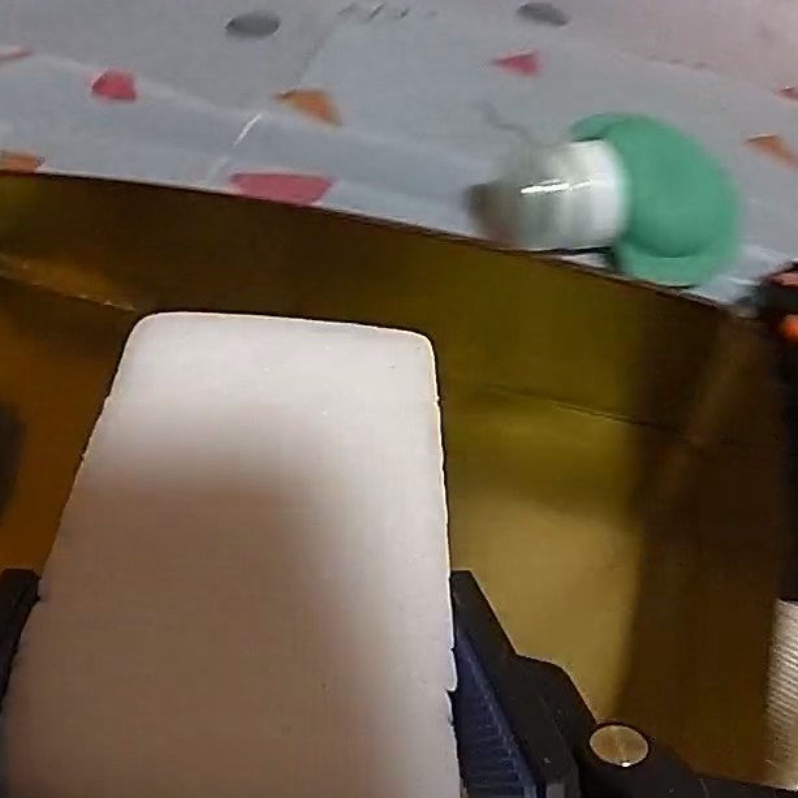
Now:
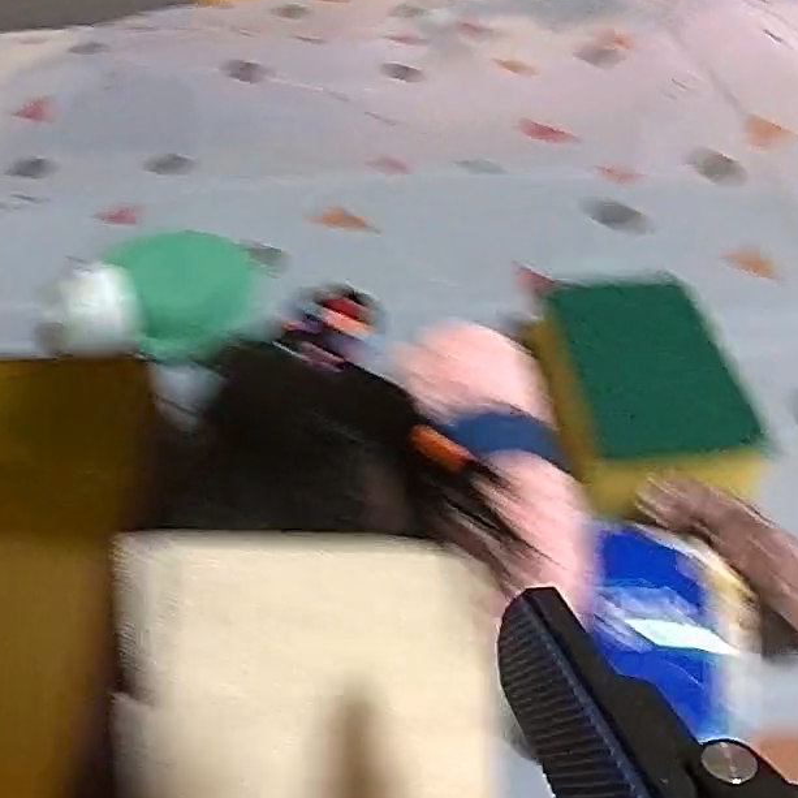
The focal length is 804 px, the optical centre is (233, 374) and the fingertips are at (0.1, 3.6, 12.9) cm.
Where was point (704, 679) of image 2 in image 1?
out of view
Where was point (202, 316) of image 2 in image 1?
[689, 234]
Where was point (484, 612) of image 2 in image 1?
out of view
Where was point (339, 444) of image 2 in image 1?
out of view
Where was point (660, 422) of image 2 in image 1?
out of view
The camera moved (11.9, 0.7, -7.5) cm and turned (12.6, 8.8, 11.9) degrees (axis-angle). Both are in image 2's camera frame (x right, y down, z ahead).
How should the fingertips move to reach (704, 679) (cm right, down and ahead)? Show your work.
Same point in image 1: out of view, so can't triangulate
Depth ≈ 17.4 cm
Right of the camera ≈ 12.4 cm
Down from the camera ≈ 8.0 cm
Offset = (right, down, depth) − fingertips = (12.4, 8.0, 17.4) − (0.1, 3.6, 12.9) = (12.3, 4.4, 4.5) cm
Between the fingers? no
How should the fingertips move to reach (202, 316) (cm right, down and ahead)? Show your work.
Same point in image 1: (689, 234)
Lens distortion: too large to triangulate
Depth ≈ 32.9 cm
Right of the camera = (x − centre x) × depth ÷ focal length = (202 − 233) × 32.9 ÷ 804 = -1.3 cm
Down from the camera = (y − centre y) × depth ÷ focal length = (316 − 374) × 32.9 ÷ 804 = -2.4 cm
Offset = (right, down, depth) − fingertips = (-1.3, -2.4, 32.9) − (0.1, 3.6, 12.9) = (-1.4, -6.0, 20.0) cm
Between the fingers? no
